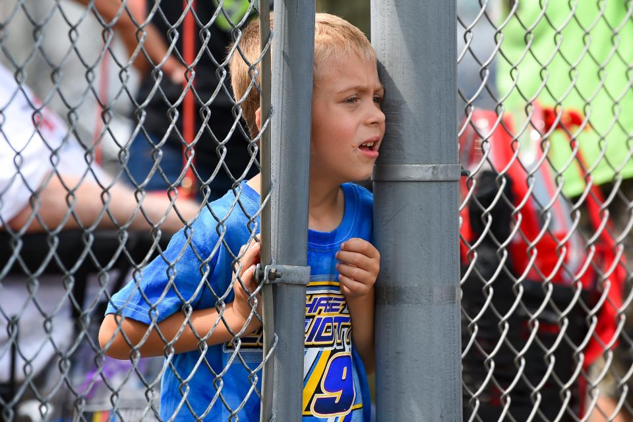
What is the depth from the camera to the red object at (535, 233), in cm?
564.5
